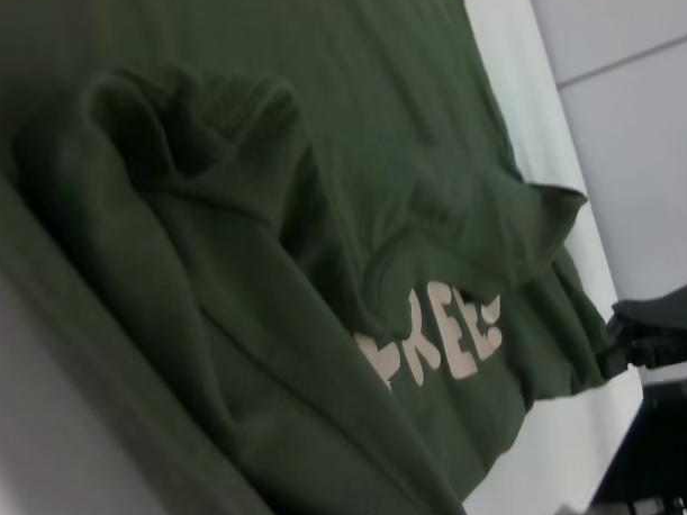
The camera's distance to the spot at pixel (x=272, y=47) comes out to 30 cm.
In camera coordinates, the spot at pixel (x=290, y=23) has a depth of 32 cm.
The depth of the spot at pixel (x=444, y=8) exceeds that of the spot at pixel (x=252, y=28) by 24 cm.
